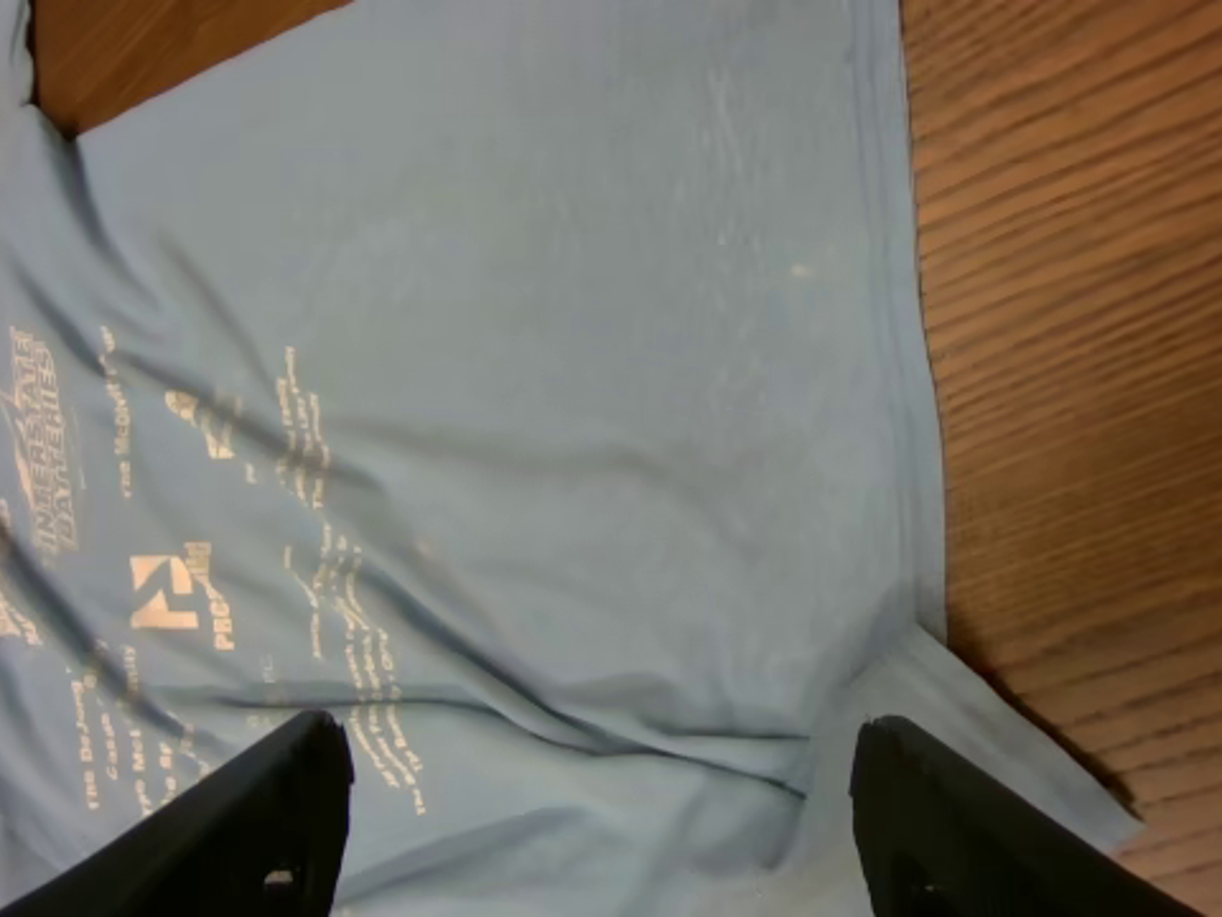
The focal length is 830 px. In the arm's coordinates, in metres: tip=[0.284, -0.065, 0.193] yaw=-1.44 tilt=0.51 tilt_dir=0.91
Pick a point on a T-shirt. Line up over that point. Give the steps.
T-shirt: at (370, 396)
Where the gripper would land: (818, 515)
Error right in the picture ≈ -0.187 m
Error up in the picture ≈ 0.041 m
Picture right, in the arm's axes = (cos(yaw), sin(yaw)) = (cos(-1.44), sin(-1.44)) = (0.130, -0.991)
Picture up, in the arm's axes = (-sin(yaw), cos(yaw)) = (0.991, 0.130)
Move = error right × picture right + error up × picture up = -0.187 × (0.130, -0.991) + 0.041 × (0.991, 0.130) = (0.016, 0.191) m
Target = tip + move = (0.284, -0.065) + (0.016, 0.191) = (0.300, 0.126) m
Distance to move = √(0.016² + 0.191²) = 0.192 m
Lined up already (within 0.02 m)? 0.192 ≥ 0.02, so no
